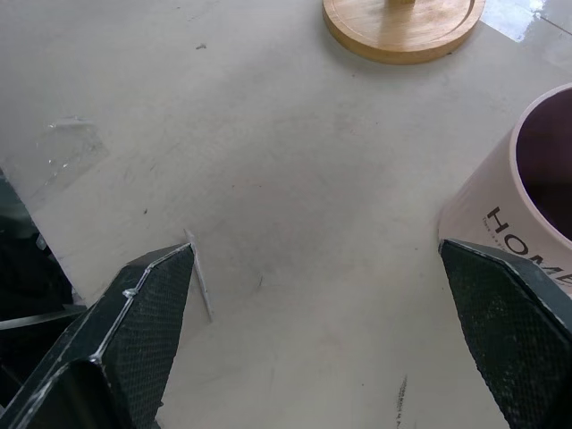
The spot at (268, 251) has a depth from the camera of 0.227 m.
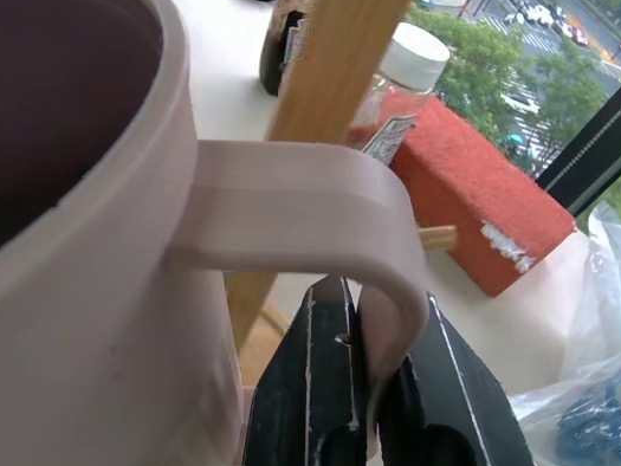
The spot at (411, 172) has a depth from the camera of 0.402 m.
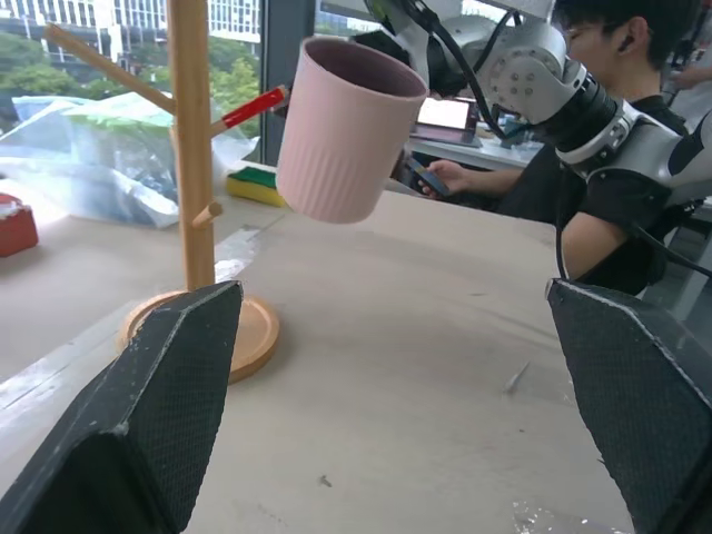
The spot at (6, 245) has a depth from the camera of 0.433 m.
